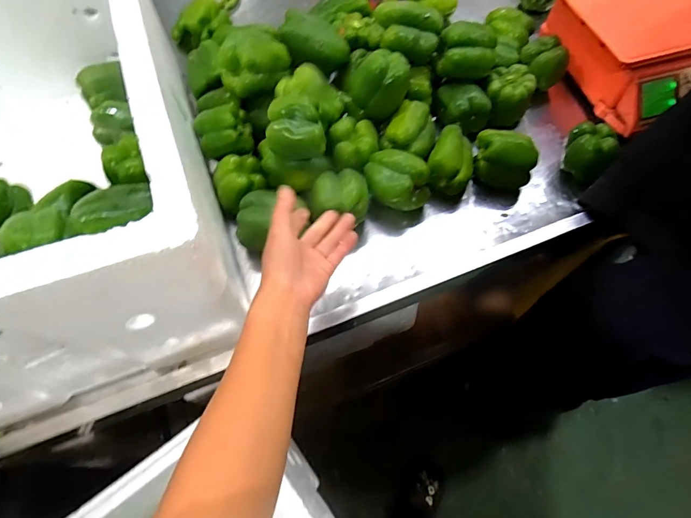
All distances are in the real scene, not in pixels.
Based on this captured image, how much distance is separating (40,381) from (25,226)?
166 millimetres

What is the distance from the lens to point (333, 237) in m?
0.463

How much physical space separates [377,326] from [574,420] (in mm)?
675

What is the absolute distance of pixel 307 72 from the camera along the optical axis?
1.948 feet

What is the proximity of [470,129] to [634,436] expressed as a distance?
104.6cm

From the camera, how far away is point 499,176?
60.2 centimetres

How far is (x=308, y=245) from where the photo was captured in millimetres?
460

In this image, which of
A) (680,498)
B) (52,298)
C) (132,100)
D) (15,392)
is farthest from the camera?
(680,498)

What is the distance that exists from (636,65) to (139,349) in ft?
2.434

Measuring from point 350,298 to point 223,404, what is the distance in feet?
0.885

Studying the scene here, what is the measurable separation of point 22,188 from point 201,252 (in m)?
0.409

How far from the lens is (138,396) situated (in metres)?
0.508

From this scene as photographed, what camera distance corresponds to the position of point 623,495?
112.6cm

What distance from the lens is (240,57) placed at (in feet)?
1.976

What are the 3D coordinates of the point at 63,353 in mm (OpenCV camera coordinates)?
(-277, 93, 433)

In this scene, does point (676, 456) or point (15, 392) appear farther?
point (676, 456)

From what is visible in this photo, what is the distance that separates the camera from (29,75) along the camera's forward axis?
69.5cm

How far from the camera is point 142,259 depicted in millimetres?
333

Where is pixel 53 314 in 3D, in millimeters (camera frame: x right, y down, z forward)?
(-243, 46, 369)

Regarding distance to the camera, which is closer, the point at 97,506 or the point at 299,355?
the point at 299,355

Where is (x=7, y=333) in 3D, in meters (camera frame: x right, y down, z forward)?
(-0.273, 0.061, 0.359)

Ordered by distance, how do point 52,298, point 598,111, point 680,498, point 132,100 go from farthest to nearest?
point 680,498
point 598,111
point 132,100
point 52,298

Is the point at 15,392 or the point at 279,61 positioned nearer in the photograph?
the point at 15,392
